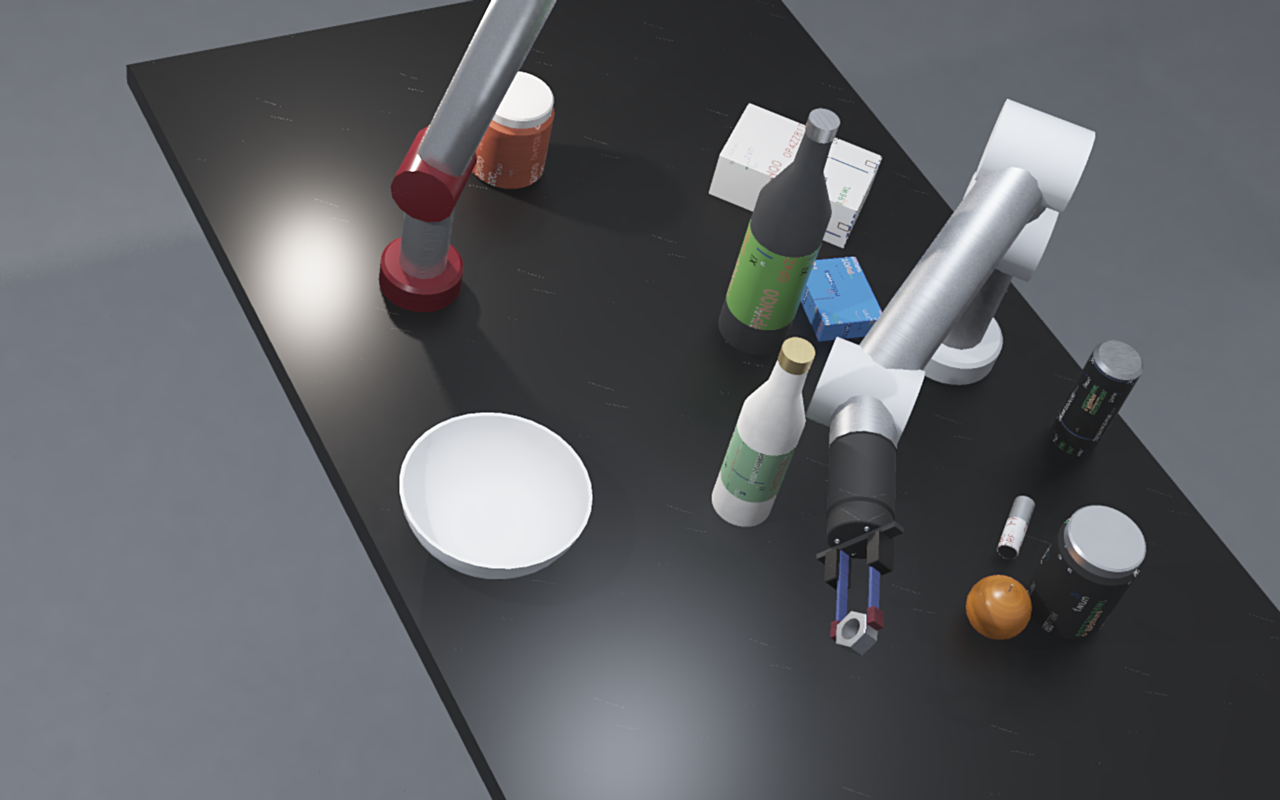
Estimate how far from the lens the jar @ [517, 136] is. Tell me briefly.
Close to 1.98 metres.
Estimate how far from the lens the bowl @ [494, 495] is. Tell me briefly.
Close to 1.76 metres.
Estimate how far from the lens the bottle @ [781, 245] is. Tell me briefly.
Close to 1.83 metres.
Estimate how far from the lens point [859, 468] is. Tell me briefly.
Close to 1.68 metres.
